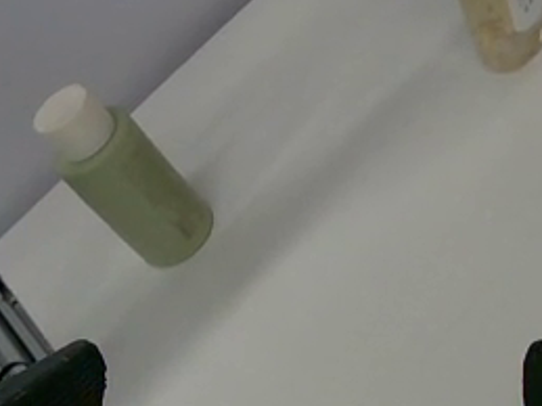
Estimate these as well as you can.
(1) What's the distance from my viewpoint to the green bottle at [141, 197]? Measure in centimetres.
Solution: 63.1 centimetres
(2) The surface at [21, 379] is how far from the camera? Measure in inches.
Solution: 4.9 inches
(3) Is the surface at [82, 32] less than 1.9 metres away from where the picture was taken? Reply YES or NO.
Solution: YES
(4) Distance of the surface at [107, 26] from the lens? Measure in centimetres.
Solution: 85.1 centimetres
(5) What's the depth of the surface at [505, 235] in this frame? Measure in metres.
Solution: 0.526 metres
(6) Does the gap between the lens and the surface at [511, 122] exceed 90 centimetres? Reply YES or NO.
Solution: NO
